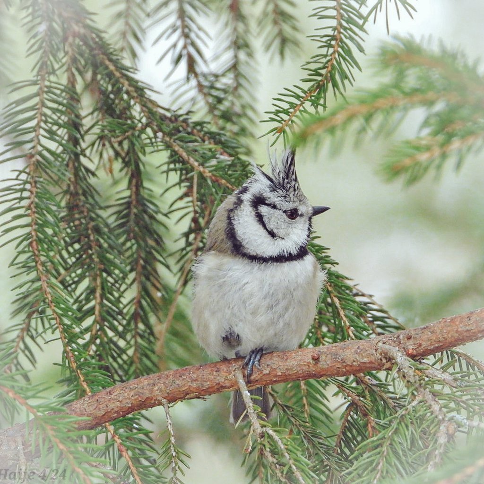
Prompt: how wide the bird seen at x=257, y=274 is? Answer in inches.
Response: 2.1

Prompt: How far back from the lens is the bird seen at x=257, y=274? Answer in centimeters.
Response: 35.2

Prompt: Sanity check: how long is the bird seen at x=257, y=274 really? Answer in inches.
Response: 4.5

